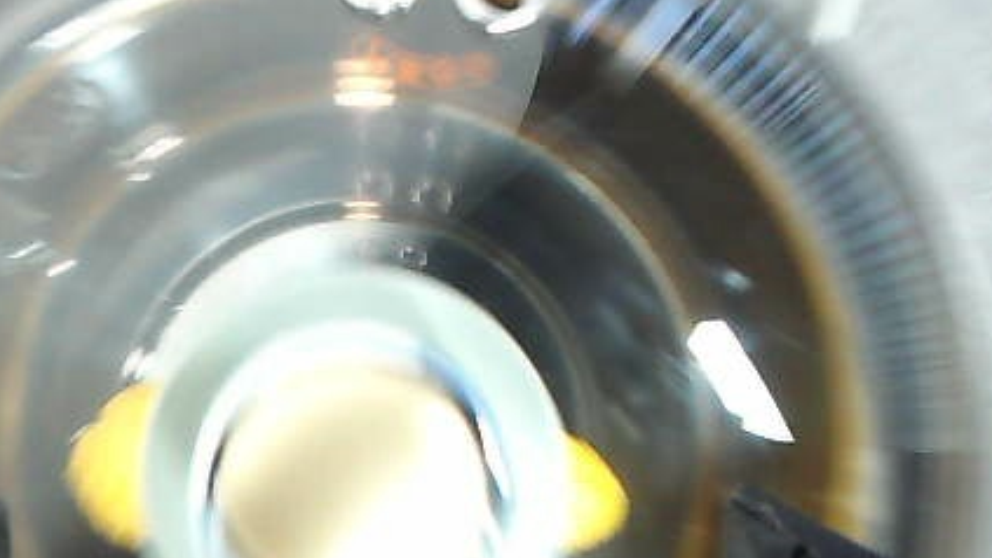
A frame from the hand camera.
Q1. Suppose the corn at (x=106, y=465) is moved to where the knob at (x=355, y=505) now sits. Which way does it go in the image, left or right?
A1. right

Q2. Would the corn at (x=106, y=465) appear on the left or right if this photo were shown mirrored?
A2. right

